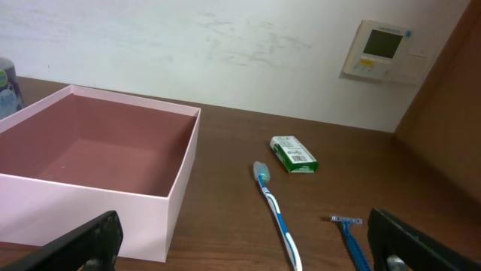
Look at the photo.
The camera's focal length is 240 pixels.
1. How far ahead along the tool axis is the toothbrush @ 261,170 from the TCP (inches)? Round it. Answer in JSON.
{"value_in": 10}
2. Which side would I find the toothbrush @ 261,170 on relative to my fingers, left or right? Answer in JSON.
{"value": "right"}
